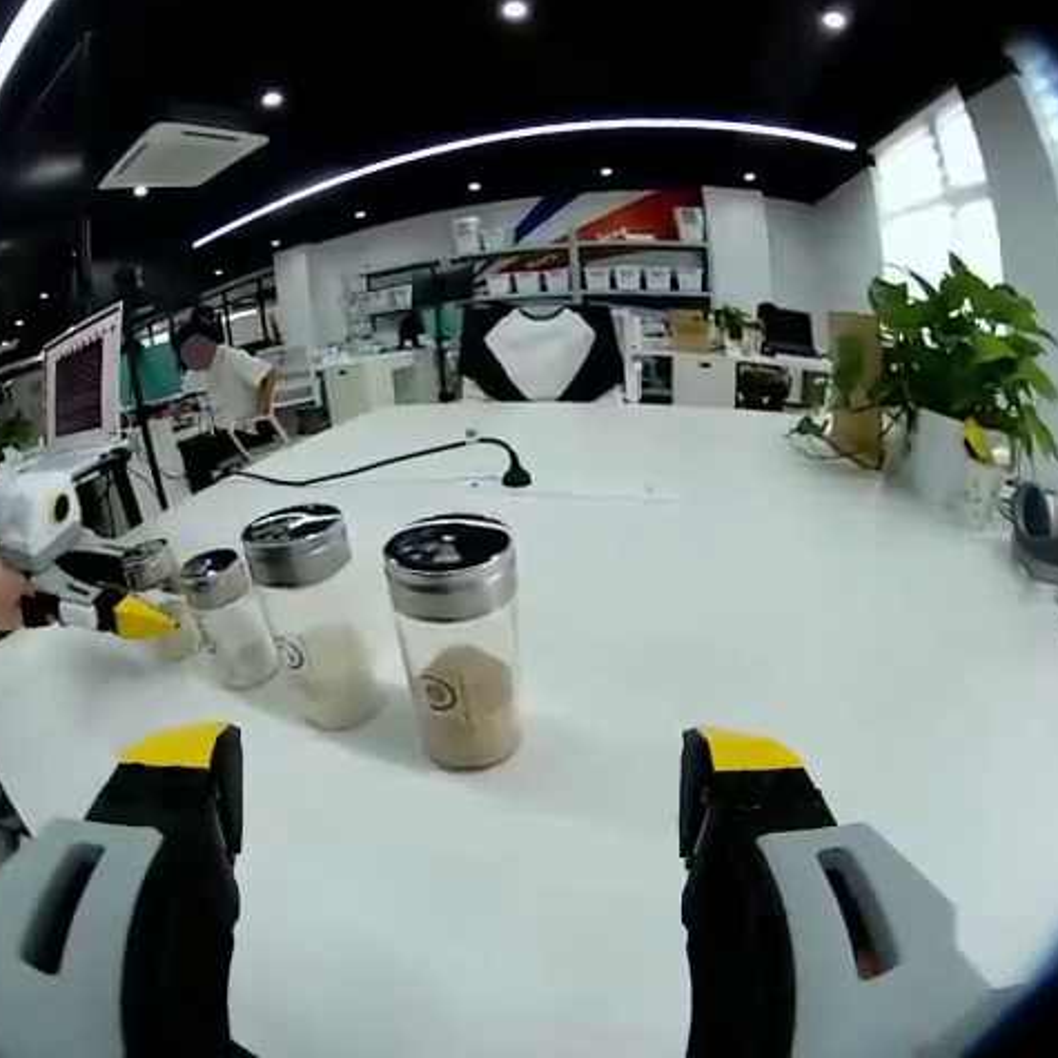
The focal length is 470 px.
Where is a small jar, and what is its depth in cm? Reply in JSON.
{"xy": [453, 584], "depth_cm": 17.0}
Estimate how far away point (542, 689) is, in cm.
26.6
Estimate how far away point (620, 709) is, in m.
0.24
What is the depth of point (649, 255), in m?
4.03
